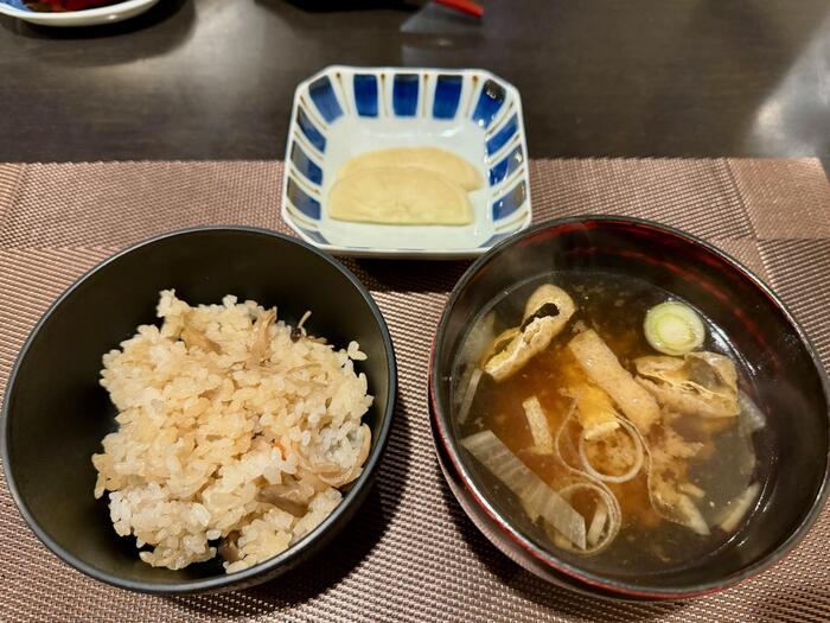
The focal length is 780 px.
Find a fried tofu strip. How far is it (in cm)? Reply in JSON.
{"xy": [614, 380], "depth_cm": 22.5}
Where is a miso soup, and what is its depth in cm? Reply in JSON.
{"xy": [612, 420], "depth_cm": 21.9}
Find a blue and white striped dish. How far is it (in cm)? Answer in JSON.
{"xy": [406, 121], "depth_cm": 32.4}
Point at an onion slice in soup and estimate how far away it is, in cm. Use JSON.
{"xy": [527, 485], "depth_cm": 20.8}
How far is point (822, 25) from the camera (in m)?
0.401
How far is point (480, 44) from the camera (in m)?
0.378
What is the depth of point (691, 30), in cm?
39.0
